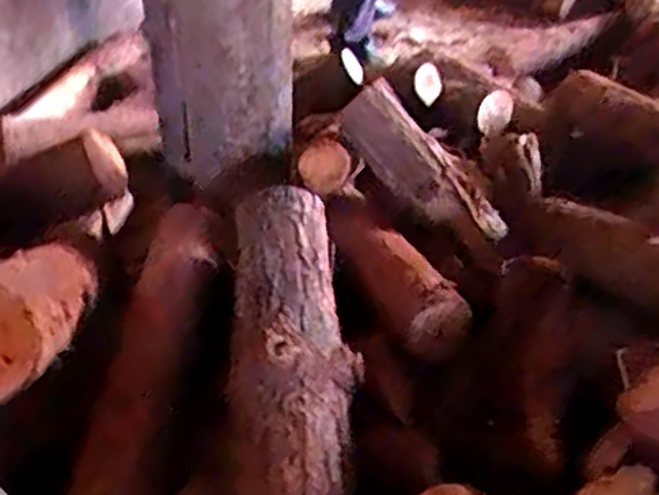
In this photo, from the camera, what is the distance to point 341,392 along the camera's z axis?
87.2cm

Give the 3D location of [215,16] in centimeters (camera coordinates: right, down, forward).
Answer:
(-15.2, -30.6, 105.0)

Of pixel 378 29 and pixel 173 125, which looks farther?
pixel 378 29

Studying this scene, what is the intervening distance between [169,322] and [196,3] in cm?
44.1

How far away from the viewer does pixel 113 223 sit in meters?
1.338

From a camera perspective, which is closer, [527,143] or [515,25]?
[527,143]

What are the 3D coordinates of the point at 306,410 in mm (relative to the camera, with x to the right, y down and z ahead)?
(-24, 172, 835)

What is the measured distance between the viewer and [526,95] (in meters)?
1.629

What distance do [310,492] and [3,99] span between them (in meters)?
1.474

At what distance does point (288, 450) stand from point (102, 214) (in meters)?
0.680

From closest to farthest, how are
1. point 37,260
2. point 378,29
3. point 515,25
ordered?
point 37,260, point 515,25, point 378,29

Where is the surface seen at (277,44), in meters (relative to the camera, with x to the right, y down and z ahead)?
(-0.071, -0.278, 1.078)

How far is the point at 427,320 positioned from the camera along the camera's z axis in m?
1.014

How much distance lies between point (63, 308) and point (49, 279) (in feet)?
0.146

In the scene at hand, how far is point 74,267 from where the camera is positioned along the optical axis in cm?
103.7

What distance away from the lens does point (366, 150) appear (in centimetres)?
122.7

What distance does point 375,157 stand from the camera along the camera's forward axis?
121.9 cm

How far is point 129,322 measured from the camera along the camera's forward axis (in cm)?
114.7

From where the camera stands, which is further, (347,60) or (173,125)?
(347,60)

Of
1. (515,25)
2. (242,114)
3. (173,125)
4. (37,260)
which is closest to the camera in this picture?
(37,260)

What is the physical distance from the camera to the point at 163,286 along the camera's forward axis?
1151mm

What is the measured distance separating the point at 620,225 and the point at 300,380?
0.479 m

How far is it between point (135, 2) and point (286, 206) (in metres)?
1.361
